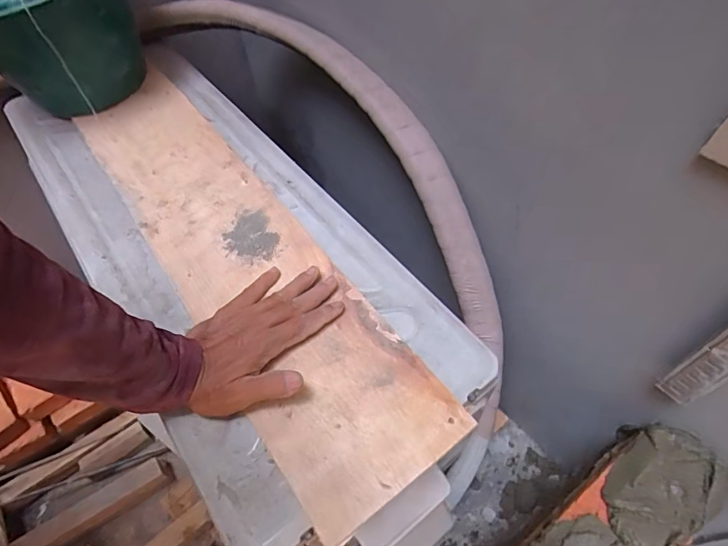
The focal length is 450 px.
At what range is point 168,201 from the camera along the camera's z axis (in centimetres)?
54.1

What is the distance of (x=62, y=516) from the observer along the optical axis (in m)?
0.79

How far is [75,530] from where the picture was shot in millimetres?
808

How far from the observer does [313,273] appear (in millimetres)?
451

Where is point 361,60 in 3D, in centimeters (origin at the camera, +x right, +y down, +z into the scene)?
(-0.5, -30.1, 64.7)

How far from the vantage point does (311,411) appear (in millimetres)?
388

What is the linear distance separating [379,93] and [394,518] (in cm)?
52.0

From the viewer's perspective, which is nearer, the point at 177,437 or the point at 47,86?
the point at 177,437

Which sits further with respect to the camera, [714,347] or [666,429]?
[666,429]

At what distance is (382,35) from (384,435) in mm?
483

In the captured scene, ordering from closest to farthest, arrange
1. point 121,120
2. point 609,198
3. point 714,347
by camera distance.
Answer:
point 714,347
point 609,198
point 121,120

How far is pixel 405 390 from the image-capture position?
0.39m

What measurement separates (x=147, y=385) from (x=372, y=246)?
0.26 meters

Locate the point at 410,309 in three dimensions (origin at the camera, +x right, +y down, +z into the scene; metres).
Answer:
(0.046, 0.037, 0.452)

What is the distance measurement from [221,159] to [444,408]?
15.74 inches

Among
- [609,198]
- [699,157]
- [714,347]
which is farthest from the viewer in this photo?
[609,198]

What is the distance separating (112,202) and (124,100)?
7.11 inches

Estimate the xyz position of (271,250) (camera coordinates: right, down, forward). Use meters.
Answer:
(-0.101, -0.024, 0.487)

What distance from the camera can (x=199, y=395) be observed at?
373mm

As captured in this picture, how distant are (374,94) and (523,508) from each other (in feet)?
2.48

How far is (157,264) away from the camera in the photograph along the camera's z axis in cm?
49.5

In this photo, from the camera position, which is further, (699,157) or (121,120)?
(121,120)

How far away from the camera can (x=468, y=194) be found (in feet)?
2.23
